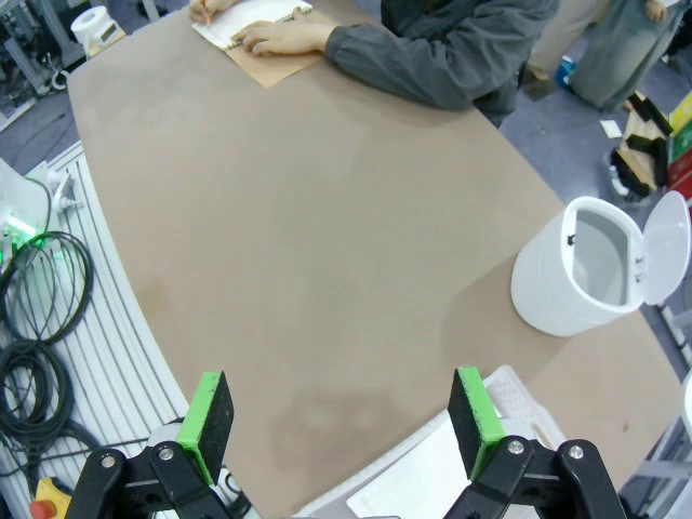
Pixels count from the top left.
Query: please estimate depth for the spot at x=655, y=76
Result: 2.043 meters
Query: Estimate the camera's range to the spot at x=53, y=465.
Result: 0.504 meters
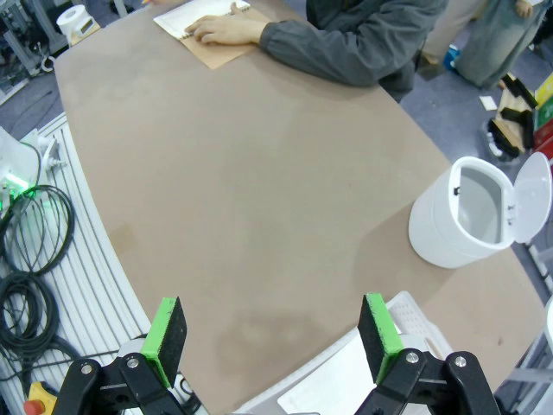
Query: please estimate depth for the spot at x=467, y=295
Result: 0.459 meters
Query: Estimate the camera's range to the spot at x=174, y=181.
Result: 0.510 meters
